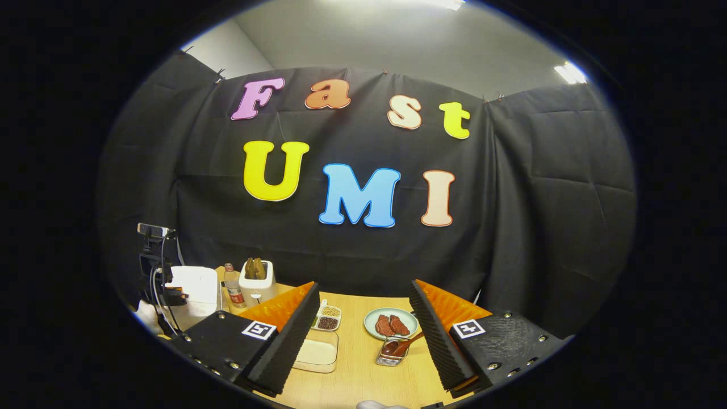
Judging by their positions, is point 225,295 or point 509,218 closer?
point 225,295

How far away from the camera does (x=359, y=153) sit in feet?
2.550

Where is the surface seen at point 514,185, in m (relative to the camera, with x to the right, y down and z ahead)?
(0.783, -0.134, 0.704)

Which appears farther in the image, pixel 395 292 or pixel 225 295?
pixel 395 292

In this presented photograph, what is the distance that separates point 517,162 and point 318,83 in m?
1.159

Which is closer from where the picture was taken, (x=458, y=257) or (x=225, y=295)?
(x=225, y=295)

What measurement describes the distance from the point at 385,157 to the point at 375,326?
783 mm

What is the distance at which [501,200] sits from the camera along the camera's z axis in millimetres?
747

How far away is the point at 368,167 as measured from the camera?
0.784 meters

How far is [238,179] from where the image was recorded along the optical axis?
715 millimetres

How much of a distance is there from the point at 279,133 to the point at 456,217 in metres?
0.986

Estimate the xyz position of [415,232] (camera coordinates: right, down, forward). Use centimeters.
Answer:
(23.7, 12.6, 81.8)

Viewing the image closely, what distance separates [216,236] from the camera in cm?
71.4

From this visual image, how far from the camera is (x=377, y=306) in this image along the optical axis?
644 millimetres

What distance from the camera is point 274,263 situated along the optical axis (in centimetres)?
75.9

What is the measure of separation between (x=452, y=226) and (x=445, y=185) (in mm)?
237

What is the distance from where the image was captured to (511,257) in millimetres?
620

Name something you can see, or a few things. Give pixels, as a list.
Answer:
- chopstick holder [388, 358]
- rice container [319, 352]
- rice cooker [199, 292]
